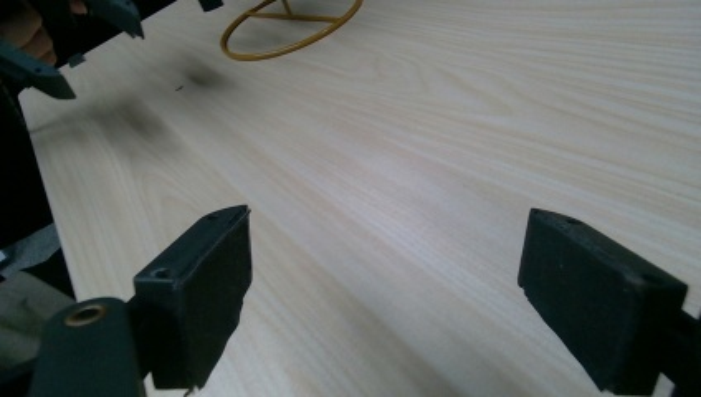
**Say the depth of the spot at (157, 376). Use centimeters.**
about 6.7 centimetres

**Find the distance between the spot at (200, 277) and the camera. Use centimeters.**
about 6.9 centimetres

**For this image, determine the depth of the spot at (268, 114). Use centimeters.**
about 27.0 centimetres

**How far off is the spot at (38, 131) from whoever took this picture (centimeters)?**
about 38.2 centimetres

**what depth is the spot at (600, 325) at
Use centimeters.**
about 6.9 centimetres

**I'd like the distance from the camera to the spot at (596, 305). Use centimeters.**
about 7.0 centimetres

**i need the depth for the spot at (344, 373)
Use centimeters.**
about 13.5 centimetres

